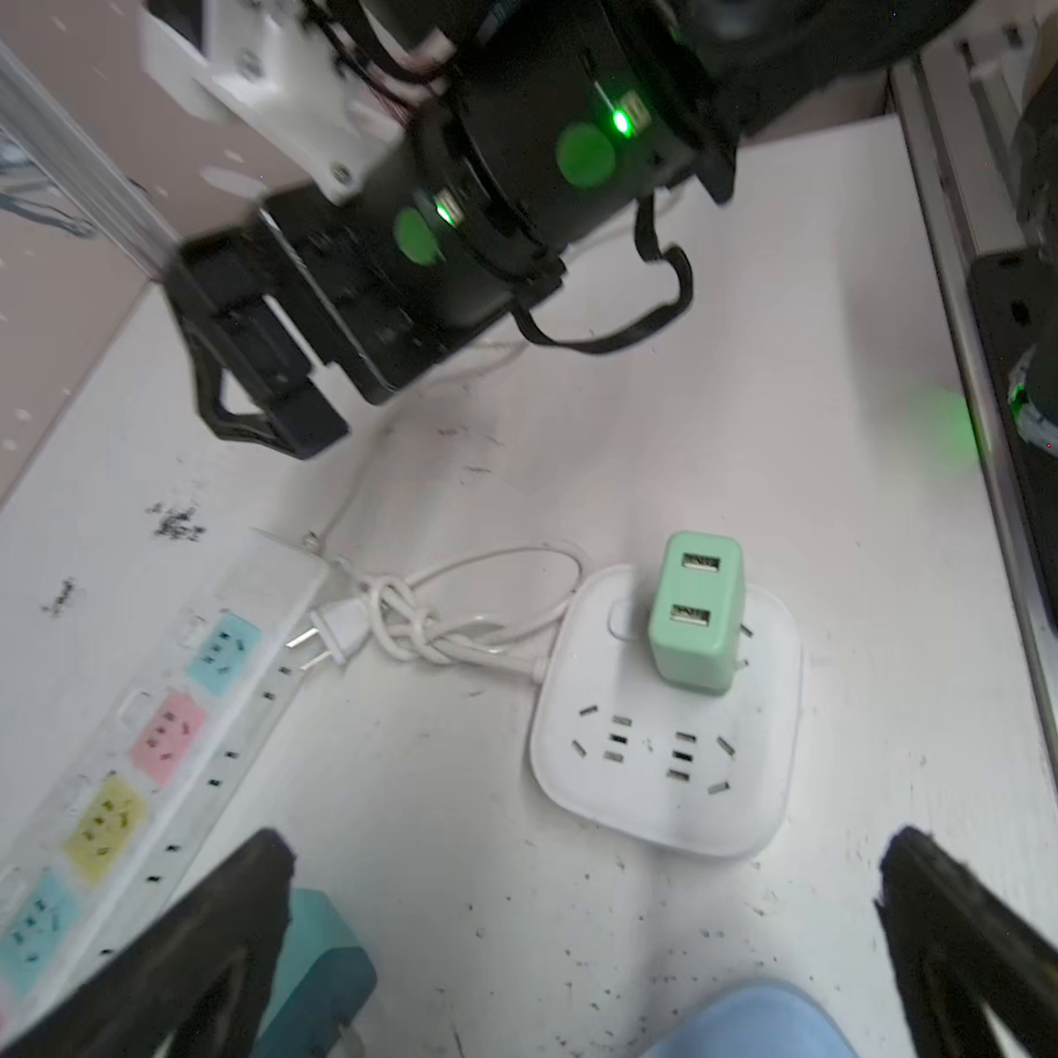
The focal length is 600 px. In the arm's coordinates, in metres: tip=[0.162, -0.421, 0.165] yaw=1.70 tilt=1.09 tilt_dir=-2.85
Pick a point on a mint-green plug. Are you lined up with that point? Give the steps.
Mint-green plug: at (697, 610)
Spot straight below the gripper: (708, 911)
Gap right in the image ≈ 0.017 m
Gap up in the image ≈ 0.074 m
Image right, in the arm's axes = (cos(yaw), sin(yaw)) = (cos(1.70), sin(1.70)) = (-0.129, 0.992)
Image up, in the arm's axes = (-sin(yaw), cos(yaw)) = (-0.992, -0.129)
Move = gap right × image right + gap up × image up = 0.017 × (-0.129, 0.992) + 0.074 × (-0.992, -0.129) = (-0.076, 0.007) m
Target = tip + move = (0.162, -0.421) + (-0.076, 0.007) = (0.086, -0.414) m
Distance to move = √((-0.076)² + 0.007²) = 0.076 m
Lined up (within 0.02 m)? 0.076 ≥ 0.02, so no
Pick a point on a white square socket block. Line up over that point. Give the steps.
White square socket block: at (662, 804)
Spot straight below the gripper: (708, 911)
Gap right in the image ≈ -0.008 m
Gap up in the image ≈ 0.029 m
Image right, in the arm's axes = (cos(yaw), sin(yaw)) = (cos(1.70), sin(1.70)) = (-0.129, 0.992)
Image up, in the arm's axes = (-sin(yaw), cos(yaw)) = (-0.992, -0.129)
Move = gap right × image right + gap up × image up = -0.008 × (-0.129, 0.992) + 0.029 × (-0.992, -0.129) = (-0.028, -0.012) m
Target = tip + move = (0.162, -0.421) + (-0.028, -0.012) = (0.134, -0.433) m
Distance to move = √((-0.028)² + (-0.012)²) = 0.030 m
Lined up to begin with (within 0.02 m)? 0.030 ≥ 0.02, so no
